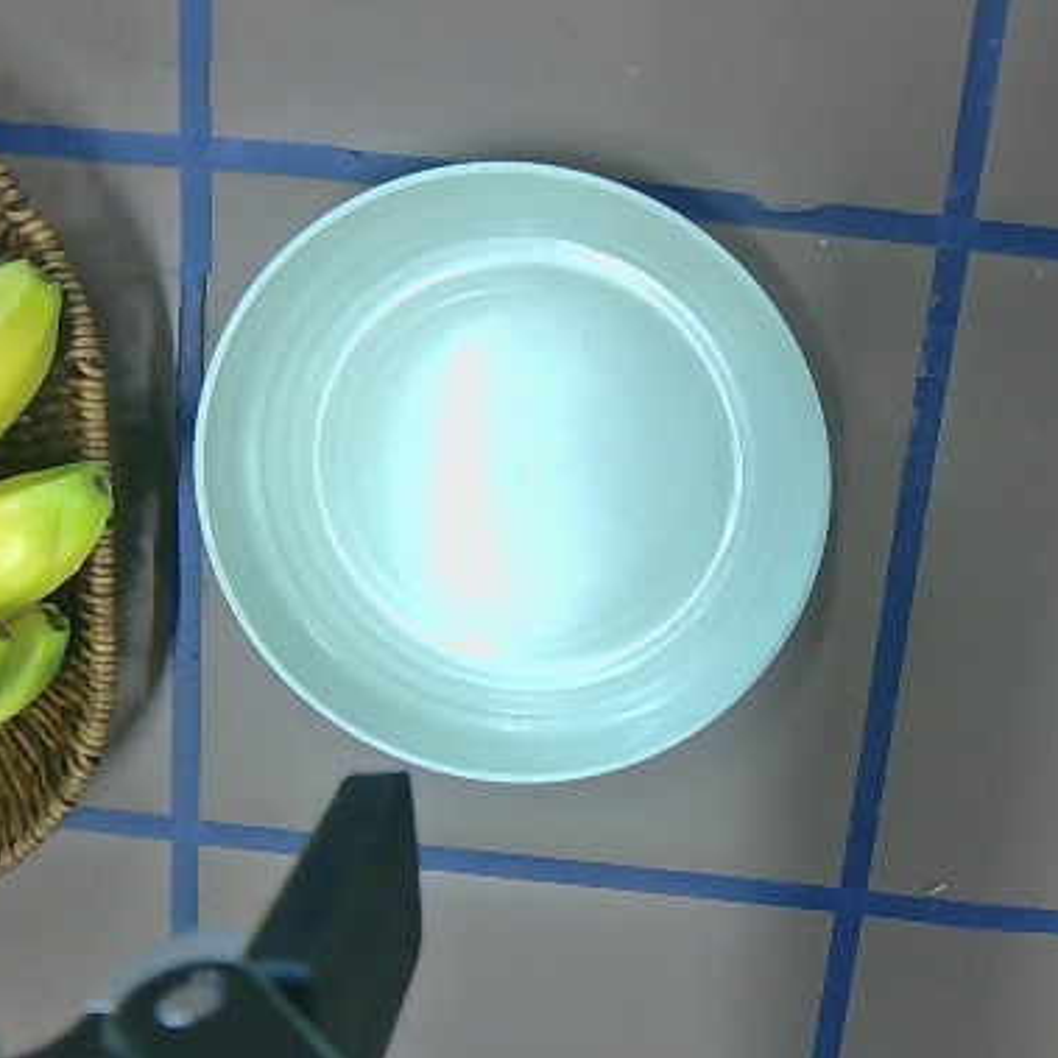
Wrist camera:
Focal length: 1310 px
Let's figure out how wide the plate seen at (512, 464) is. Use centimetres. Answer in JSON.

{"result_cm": 19.6}

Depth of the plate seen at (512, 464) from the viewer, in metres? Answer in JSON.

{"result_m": 0.422}

